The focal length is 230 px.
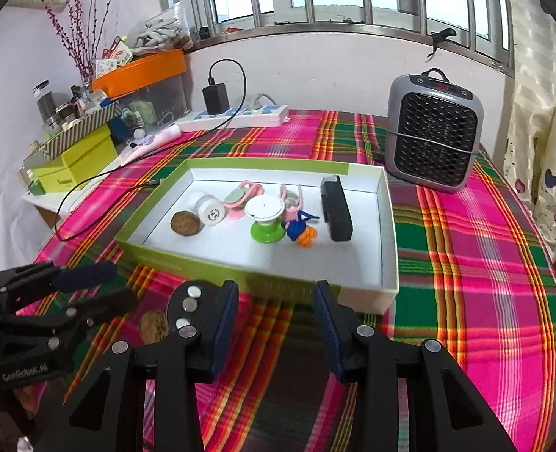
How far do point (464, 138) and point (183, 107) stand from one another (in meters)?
0.687

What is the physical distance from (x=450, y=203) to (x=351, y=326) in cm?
23.1

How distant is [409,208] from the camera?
22.2cm

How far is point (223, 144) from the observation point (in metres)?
0.375

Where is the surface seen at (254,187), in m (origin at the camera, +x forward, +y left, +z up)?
(0.237, 0.024, 0.040)

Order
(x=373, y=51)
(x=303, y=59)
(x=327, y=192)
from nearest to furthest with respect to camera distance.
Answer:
(x=327, y=192), (x=373, y=51), (x=303, y=59)

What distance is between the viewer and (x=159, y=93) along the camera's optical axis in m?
0.485

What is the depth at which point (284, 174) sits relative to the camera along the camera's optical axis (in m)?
0.256

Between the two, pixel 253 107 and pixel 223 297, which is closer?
pixel 223 297

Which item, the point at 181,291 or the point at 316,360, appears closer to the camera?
the point at 316,360

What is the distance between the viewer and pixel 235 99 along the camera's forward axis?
0.588m

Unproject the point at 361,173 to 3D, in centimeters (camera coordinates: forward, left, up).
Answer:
(23.1, -8.8, 5.5)

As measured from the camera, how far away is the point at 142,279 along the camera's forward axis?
0.190m

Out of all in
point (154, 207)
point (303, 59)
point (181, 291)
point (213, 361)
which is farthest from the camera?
point (303, 59)

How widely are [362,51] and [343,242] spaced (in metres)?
0.493

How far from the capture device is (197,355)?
6.8 cm

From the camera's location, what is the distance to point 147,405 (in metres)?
0.108

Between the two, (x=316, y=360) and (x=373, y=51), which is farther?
(x=373, y=51)

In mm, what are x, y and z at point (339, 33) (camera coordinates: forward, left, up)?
(393, -145, 450)

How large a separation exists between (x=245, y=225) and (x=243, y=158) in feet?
0.270

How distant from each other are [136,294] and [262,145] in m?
0.276

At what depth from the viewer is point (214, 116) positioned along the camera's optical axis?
1.462ft

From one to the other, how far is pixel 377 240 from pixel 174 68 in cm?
62.5
